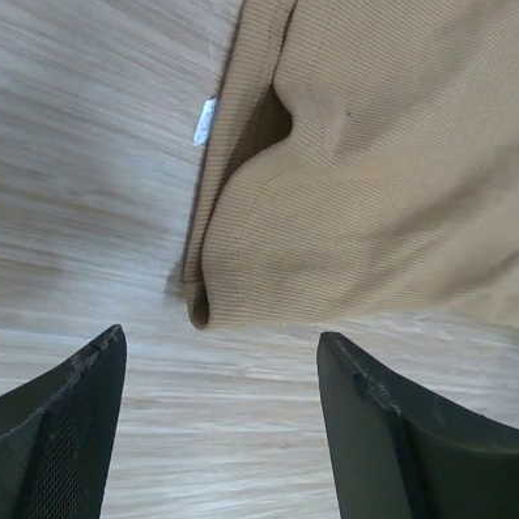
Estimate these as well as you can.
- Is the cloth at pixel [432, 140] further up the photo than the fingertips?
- yes
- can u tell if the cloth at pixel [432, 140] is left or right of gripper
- right
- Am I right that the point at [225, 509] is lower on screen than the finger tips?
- yes
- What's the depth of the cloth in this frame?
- roughly 234 millimetres
